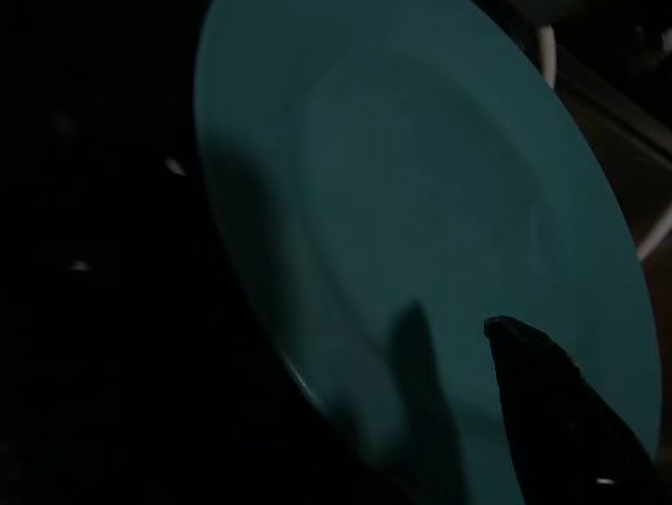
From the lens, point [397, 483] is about 0.105 meters away.
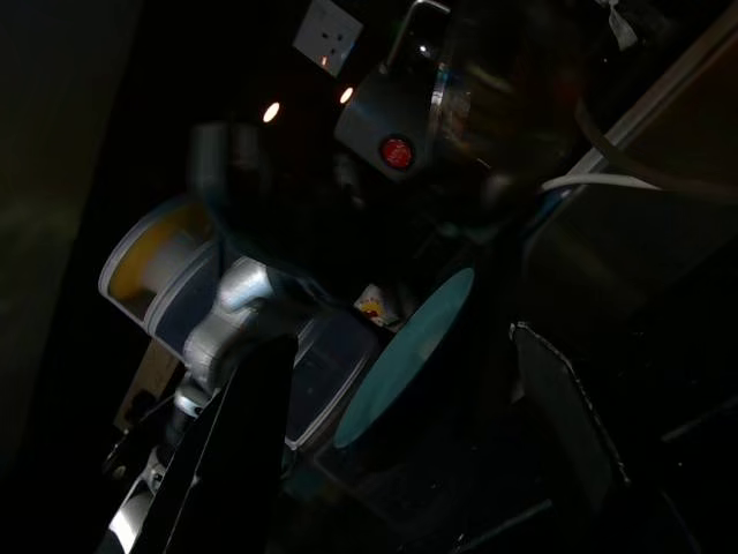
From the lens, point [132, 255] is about 0.736 meters away.
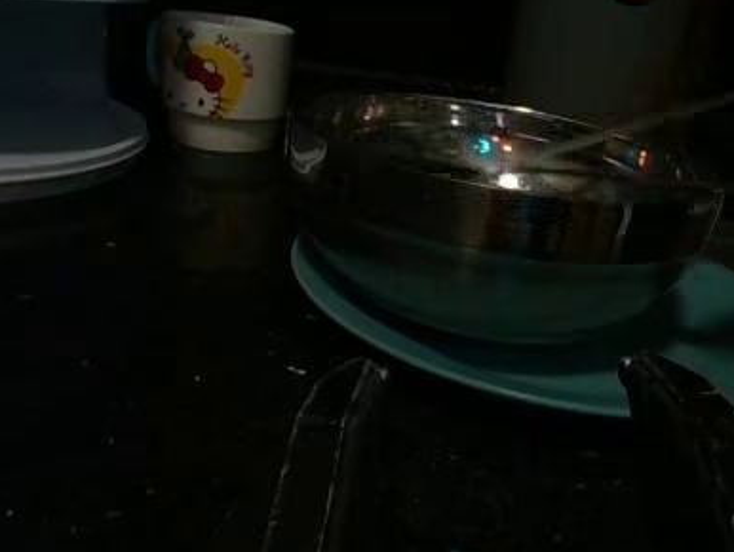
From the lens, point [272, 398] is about 0.257 meters away.
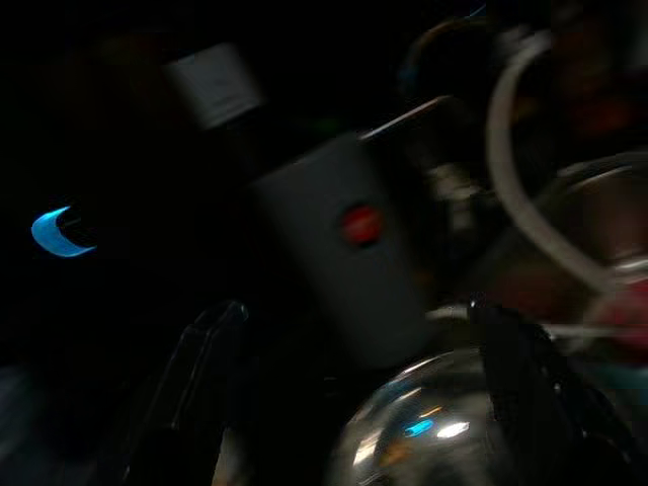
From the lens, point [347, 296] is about 0.420 meters away.
